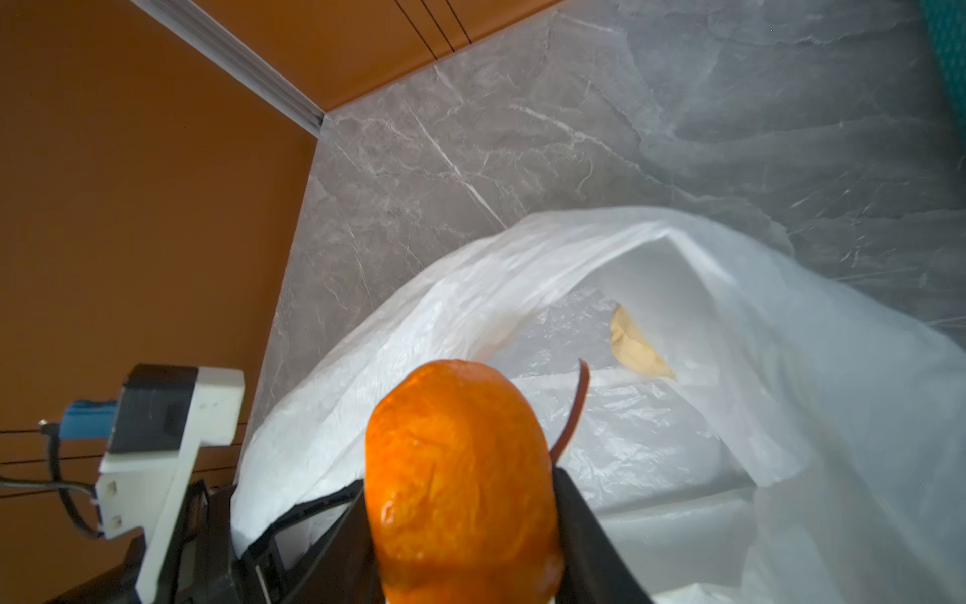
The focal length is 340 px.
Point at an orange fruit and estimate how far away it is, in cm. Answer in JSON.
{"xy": [461, 504], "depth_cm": 6.6}
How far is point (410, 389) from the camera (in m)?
0.079
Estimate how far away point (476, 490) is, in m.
0.067
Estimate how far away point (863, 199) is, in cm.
25.8
